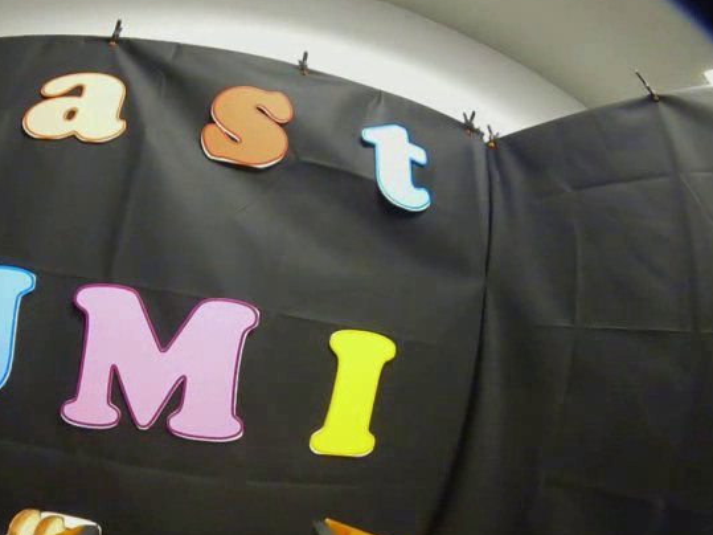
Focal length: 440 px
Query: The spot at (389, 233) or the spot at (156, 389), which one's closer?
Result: the spot at (156, 389)
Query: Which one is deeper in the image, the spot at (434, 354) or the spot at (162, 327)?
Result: the spot at (434, 354)
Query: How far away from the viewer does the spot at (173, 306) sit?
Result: 29.0 in
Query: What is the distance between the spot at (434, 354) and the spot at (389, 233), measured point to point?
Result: 13.1 in
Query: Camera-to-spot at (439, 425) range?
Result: 37.9 in
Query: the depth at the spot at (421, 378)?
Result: 37.8 in
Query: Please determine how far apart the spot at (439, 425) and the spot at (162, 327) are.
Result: 27.4 in
